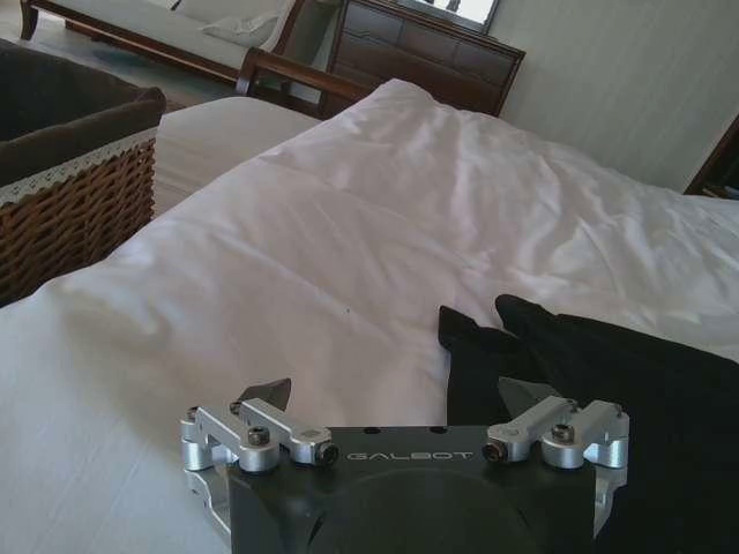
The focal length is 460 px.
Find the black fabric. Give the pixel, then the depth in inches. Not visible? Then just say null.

(601, 391), 12.7 inches

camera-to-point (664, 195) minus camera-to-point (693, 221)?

About 10.2 inches.

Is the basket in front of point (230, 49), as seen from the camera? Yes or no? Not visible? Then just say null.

Yes.

